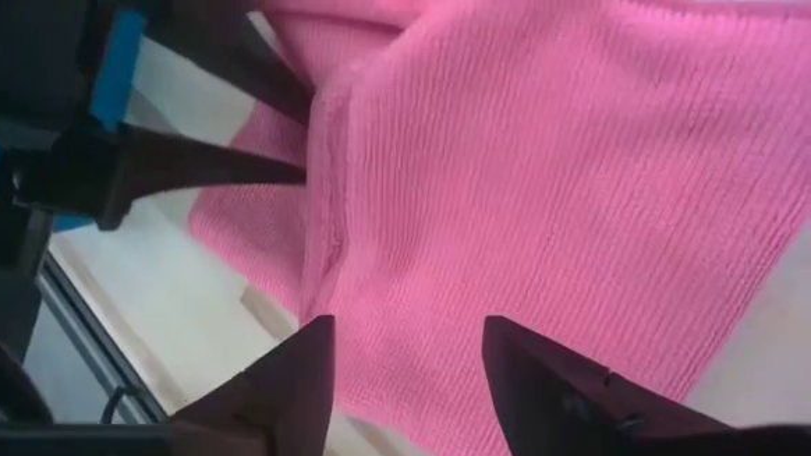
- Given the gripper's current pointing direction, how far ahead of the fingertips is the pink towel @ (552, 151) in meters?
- 0.044 meters
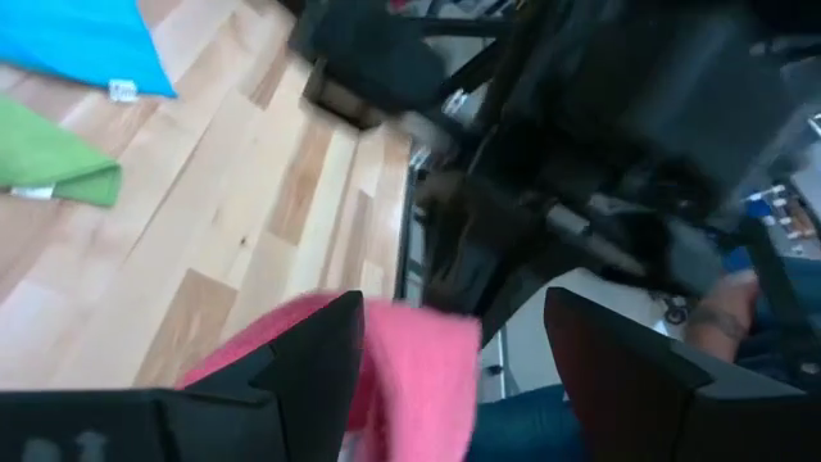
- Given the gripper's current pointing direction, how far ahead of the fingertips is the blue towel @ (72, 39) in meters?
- 0.290 meters
